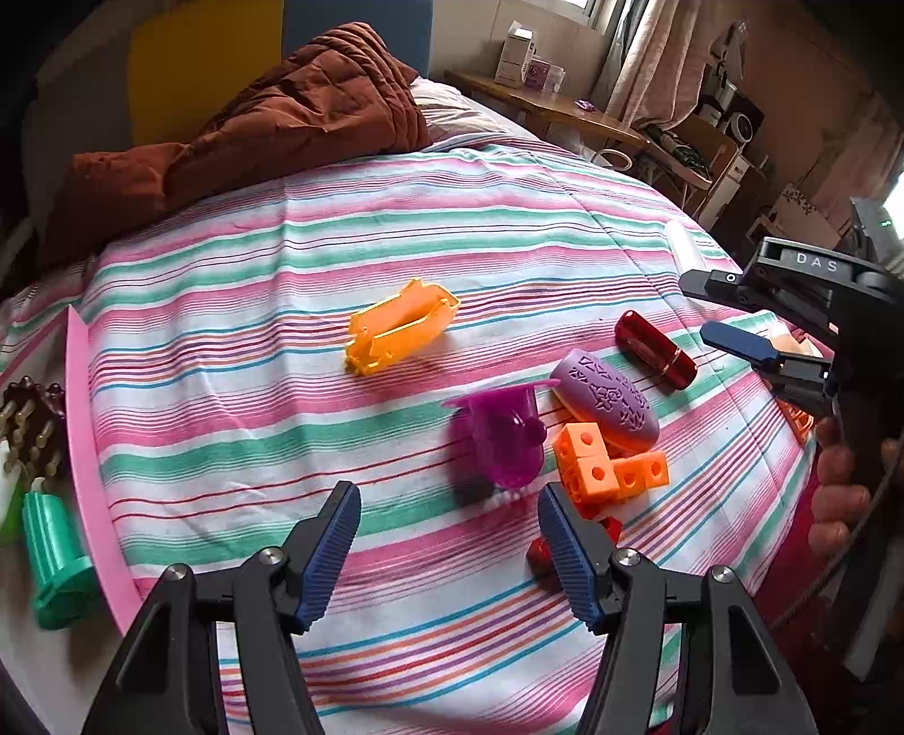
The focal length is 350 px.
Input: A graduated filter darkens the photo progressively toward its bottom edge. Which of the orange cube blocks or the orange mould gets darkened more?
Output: the orange cube blocks
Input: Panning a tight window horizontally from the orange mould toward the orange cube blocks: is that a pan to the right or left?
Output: right
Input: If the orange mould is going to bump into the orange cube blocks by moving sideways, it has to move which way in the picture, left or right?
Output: right
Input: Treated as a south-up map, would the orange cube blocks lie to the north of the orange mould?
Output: yes
